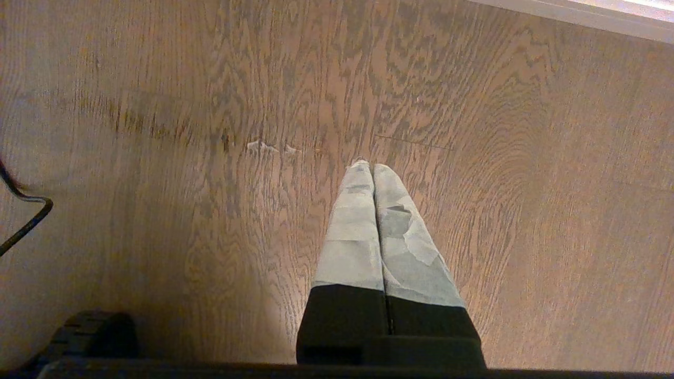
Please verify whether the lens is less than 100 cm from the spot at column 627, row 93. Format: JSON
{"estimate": true}

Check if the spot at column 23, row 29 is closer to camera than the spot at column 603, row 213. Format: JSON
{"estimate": true}

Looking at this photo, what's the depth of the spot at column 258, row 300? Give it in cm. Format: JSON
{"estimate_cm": 59.3}

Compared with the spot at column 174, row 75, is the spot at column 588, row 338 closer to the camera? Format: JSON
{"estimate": false}

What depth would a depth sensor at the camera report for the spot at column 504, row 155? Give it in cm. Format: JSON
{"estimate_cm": 56.9}

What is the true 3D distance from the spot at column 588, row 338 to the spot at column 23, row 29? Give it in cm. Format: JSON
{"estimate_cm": 109.7}

